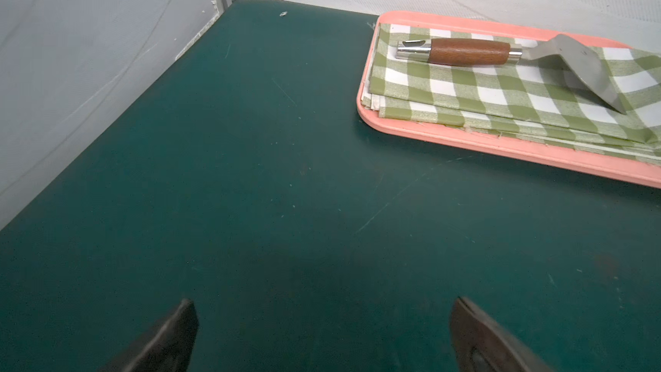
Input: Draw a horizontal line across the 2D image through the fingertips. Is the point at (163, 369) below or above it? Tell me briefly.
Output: In the 2D image, the point at (163, 369) is below the fingertips.
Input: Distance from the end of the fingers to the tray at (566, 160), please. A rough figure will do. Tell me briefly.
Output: My estimate: 236 millimeters.
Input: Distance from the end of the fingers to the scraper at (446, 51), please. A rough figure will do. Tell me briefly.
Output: My estimate: 279 millimeters.
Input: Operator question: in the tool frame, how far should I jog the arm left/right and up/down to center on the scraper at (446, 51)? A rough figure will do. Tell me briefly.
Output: It's 133 millimeters right and 70 millimeters up.
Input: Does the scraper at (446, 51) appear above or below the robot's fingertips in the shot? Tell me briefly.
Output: The scraper at (446, 51) appears above the robot's fingertips in the shot.
